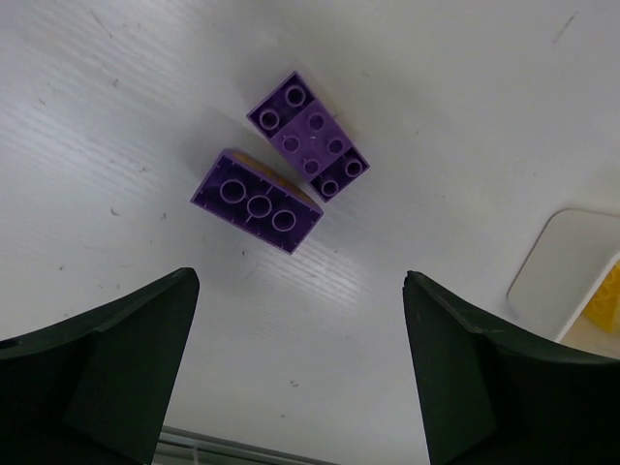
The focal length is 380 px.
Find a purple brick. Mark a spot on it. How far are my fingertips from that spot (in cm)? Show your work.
Where the fingertips would meet: at (294, 278), depth ≈ 14.9 cm
Purple brick: at (242, 191), depth ≈ 19.7 cm
Forward = object depth - fingertip depth = 19.7 - 14.9 = 4.8 cm
Right of the fingertips ≈ -2.9 cm
Down from the fingertips ≈ -4.0 cm
Distance = √(forward² + right² + down²) = √(4.8² + (-2.9)² + (-4.0)²) = 6.9 cm
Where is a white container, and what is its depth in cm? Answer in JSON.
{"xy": [575, 252], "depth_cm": 24.1}
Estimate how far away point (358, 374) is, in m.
0.315
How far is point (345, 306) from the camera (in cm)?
27.4
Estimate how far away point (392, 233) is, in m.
0.250
